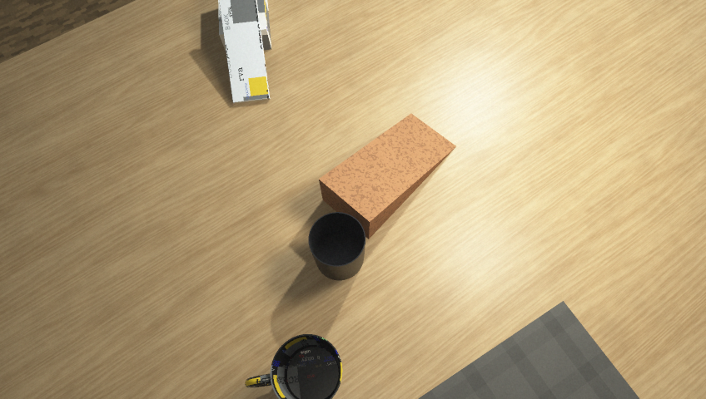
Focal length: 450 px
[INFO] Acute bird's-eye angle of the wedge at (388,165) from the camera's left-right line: 48°
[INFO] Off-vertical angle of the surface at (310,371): 90°
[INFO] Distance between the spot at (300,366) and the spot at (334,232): 17 centimetres
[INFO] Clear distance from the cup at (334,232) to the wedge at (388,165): 1 centimetre
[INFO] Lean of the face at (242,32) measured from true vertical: 65°
